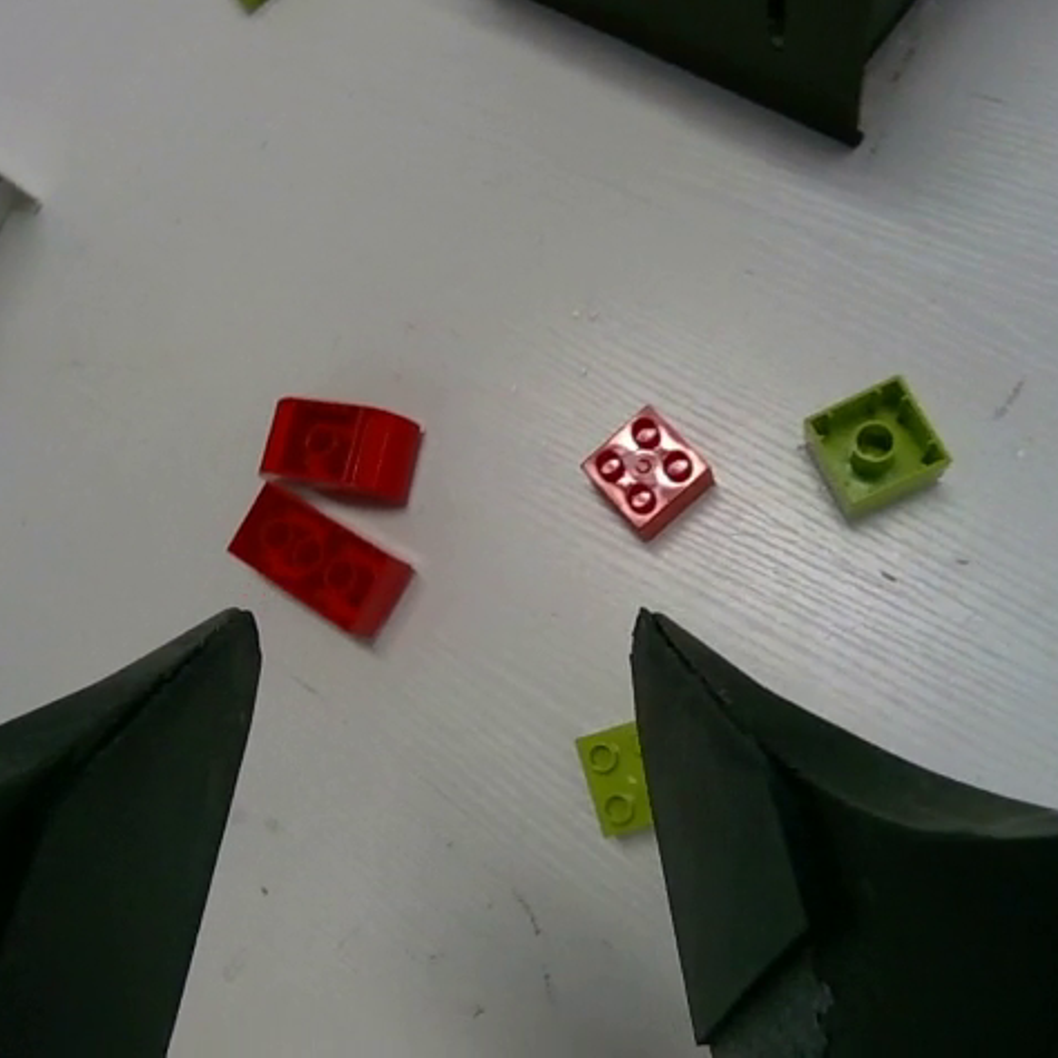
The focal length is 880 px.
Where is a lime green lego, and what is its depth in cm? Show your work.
Pixel: (873, 445)
Opposite edges: (824, 474), (927, 422)
Apparent span = sqrt((927 - 824)**2 + (474 - 422)**2) = 115 px
Actual span ~ 3.4 cm
Depth = focal length * actual span / apparent span = 880 * 3.4 / 115 = 26.0 cm
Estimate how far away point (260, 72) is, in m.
0.415
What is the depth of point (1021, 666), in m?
0.261
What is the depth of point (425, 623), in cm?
32.7
